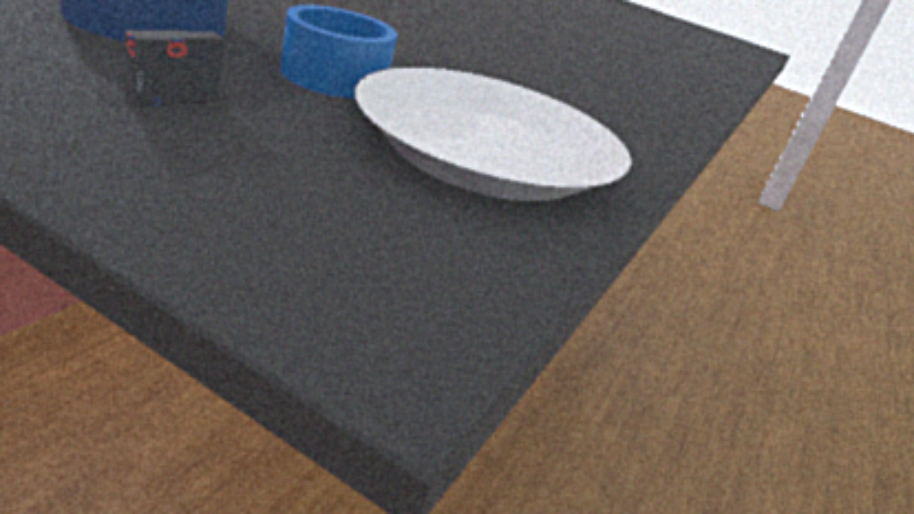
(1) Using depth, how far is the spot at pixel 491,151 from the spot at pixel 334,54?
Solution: About 147 mm.
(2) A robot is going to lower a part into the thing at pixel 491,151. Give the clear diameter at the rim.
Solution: About 208 mm.
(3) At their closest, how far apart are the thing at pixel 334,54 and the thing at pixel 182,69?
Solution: About 81 mm.
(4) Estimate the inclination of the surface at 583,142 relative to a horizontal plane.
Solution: About 42°.
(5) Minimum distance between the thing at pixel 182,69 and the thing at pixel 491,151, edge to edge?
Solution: About 94 mm.
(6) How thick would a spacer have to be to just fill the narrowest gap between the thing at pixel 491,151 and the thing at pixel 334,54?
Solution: About 11 mm.
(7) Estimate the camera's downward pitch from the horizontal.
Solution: About 30°.
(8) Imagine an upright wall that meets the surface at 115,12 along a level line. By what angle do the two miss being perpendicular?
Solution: About 89°.
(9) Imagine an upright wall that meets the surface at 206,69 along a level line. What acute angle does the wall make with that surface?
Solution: About 0°.
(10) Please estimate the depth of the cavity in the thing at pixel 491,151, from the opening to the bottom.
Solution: About 23 mm.
